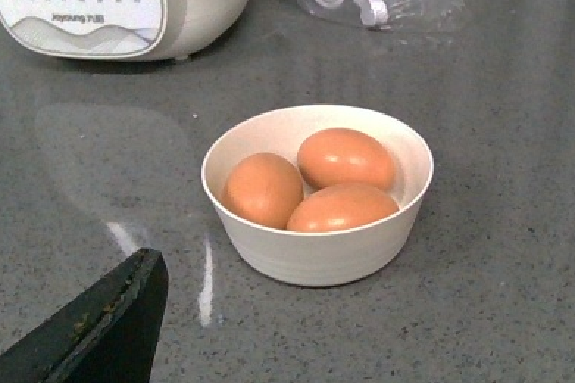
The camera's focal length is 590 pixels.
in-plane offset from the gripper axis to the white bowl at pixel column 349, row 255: 0.7cm to the left / 11.3cm down.
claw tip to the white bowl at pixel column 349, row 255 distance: 17.3cm.
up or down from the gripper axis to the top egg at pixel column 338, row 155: Down.
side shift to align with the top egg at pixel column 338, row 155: 1.2cm to the left.
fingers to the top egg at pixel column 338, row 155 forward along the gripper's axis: 19.8cm.
